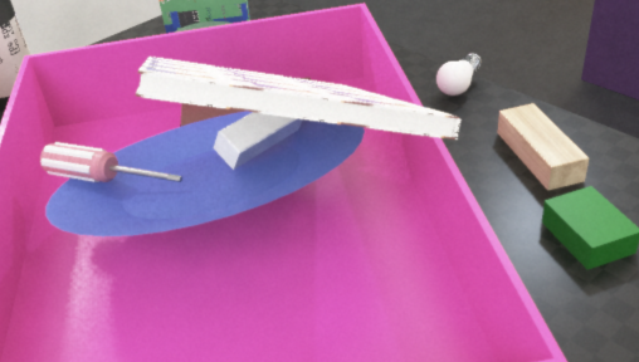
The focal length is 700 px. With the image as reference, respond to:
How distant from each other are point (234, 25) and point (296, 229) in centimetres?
21.0

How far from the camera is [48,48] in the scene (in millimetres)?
988

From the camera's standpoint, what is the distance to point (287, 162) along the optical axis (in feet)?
1.553

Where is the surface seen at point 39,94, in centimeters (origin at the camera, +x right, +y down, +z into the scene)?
(-24.5, -7.5, 60.6)

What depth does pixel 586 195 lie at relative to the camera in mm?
482

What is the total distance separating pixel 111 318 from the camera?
0.448m

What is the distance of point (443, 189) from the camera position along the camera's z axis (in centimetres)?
45.0

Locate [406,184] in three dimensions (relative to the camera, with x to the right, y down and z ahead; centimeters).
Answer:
(6.6, 0.2, 53.3)

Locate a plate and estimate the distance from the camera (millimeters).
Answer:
(200, 180), 478 millimeters

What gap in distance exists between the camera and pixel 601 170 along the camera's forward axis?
0.532 m

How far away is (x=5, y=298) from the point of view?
45.2 cm

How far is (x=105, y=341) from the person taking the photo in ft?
1.424

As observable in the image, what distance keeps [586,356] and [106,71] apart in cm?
44.7

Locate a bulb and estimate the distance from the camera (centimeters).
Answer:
(458,74), 61.1 centimeters
